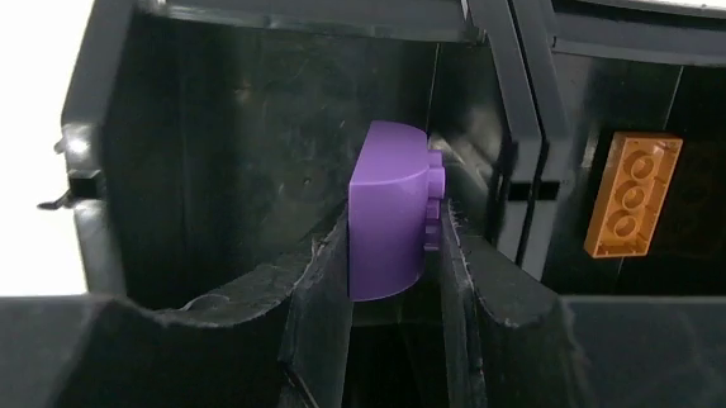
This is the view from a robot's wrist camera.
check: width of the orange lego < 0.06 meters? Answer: yes
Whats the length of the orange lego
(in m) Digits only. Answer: 0.066
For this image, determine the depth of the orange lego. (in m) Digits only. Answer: 0.240
